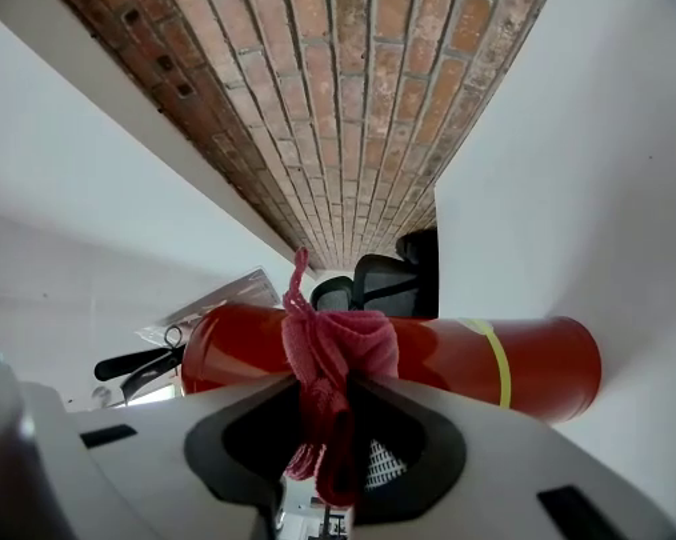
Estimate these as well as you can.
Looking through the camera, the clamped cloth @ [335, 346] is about 10.1 centimeters away.
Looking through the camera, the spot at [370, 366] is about 10.4 centimeters away.
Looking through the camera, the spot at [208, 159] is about 52.4 centimeters away.
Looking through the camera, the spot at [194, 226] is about 71.1 centimeters away.
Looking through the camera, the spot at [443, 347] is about 13.6 centimeters away.
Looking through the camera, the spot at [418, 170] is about 54.8 centimeters away.
